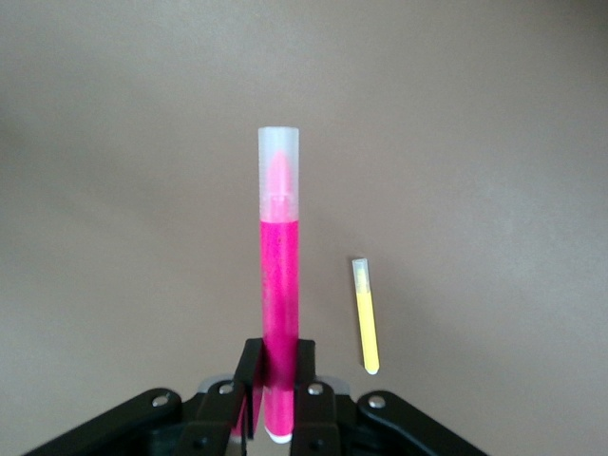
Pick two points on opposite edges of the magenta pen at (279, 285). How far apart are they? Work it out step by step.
Actual span ~ 1.5 cm
Edge pixels: (261, 285), (298, 285)
Apparent span = 298 - 261 = 37 px
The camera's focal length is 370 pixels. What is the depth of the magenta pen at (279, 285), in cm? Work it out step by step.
Depth = focal length * actual span / apparent span = 370 * 1.5 / 37 = 15.0 cm
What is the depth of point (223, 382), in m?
0.121
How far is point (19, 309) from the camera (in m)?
0.412
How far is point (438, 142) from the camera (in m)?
0.362
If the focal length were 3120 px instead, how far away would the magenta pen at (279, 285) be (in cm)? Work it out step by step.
Depth = focal length * actual span / apparent span = 3120 * 1.5 / 37 = 126.5 cm
